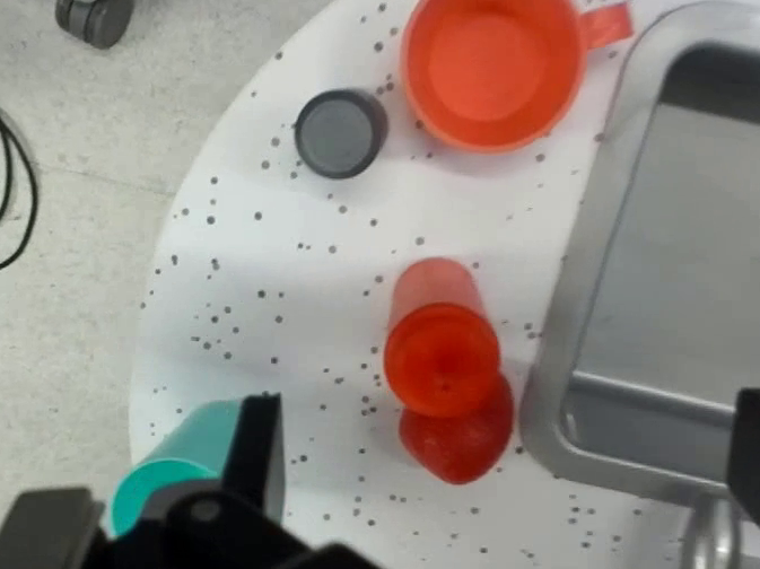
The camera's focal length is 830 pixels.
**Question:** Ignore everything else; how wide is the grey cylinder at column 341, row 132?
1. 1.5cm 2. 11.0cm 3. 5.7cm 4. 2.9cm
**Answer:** 4

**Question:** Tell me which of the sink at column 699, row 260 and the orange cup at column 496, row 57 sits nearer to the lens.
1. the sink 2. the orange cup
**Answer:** 2

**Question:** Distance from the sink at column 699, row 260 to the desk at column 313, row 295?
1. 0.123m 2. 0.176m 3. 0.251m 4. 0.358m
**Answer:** 2

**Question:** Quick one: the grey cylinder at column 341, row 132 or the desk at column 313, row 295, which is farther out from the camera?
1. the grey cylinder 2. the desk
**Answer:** 2

